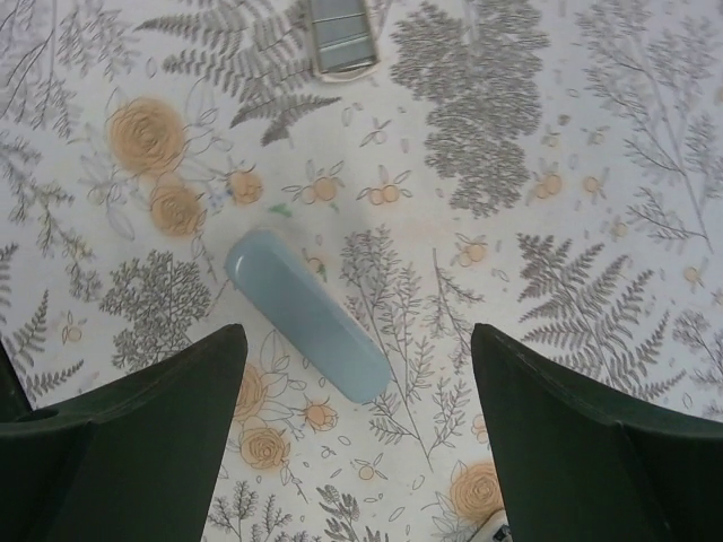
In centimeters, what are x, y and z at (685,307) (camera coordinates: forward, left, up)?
(27.5, -20.3, -2.0)

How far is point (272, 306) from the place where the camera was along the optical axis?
0.204m

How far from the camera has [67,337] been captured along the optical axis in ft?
0.805

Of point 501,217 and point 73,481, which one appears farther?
point 501,217

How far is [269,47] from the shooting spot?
235 mm

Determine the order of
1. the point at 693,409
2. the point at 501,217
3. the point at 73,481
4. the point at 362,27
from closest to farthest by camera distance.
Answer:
the point at 73,481 → the point at 362,27 → the point at 501,217 → the point at 693,409

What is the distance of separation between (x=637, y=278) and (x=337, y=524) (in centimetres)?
24.0

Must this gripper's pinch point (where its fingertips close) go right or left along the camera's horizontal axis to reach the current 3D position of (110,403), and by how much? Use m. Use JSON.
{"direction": "left", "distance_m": 0.045}

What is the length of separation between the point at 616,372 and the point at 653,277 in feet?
0.207

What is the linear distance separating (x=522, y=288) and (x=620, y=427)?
20.8 centimetres

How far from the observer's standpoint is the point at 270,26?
23.3cm

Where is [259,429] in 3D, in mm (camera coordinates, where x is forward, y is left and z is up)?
(262, 61, -91)

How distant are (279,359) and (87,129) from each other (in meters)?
0.161

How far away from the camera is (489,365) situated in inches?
5.11

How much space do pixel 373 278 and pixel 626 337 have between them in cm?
16.4

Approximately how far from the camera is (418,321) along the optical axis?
0.262 m

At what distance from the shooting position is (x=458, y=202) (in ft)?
0.834

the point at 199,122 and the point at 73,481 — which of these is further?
the point at 199,122

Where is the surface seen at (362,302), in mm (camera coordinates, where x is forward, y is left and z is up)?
(257, 0, -15)

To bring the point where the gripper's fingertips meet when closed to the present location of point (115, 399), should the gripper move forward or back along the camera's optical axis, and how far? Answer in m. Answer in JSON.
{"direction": "back", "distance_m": 0.067}

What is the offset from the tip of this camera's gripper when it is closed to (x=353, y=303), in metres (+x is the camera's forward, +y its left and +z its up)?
(0.108, 0.004, 0.003)

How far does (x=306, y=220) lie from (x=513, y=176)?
4.77 inches

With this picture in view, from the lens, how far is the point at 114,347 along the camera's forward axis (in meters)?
0.248

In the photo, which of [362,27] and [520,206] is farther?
[520,206]

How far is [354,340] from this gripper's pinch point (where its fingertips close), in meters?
0.070

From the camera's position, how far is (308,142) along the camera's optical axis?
0.797 feet

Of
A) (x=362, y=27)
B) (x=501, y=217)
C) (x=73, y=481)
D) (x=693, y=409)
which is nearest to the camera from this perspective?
(x=73, y=481)
